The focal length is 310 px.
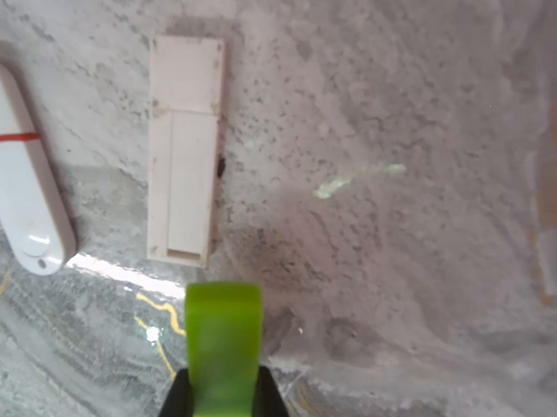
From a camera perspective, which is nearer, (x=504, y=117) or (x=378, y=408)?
(x=504, y=117)

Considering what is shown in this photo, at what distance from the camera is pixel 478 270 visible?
0.101 meters

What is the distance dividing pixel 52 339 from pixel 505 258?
0.147 m

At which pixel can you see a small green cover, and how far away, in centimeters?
(222, 350), 7.6 centimeters

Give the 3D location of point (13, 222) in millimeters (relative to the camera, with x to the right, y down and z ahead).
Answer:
(-78, 4, 79)

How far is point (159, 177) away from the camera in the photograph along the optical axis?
0.260 ft

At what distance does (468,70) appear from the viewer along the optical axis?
0.278 feet

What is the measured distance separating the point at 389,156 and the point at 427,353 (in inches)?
2.39

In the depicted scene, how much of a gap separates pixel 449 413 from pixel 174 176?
4.53 inches

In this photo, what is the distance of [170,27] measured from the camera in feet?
0.249

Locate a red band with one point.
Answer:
[6,138]

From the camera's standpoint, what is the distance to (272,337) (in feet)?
0.343

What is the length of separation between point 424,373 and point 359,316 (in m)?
0.029

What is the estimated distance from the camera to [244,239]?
9.4 cm

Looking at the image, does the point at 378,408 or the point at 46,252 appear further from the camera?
the point at 378,408

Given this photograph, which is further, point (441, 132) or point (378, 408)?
point (378, 408)

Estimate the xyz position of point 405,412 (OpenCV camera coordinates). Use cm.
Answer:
(4.1, 6.4, 11.5)

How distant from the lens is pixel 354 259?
0.320ft

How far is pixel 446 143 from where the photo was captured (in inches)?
3.52
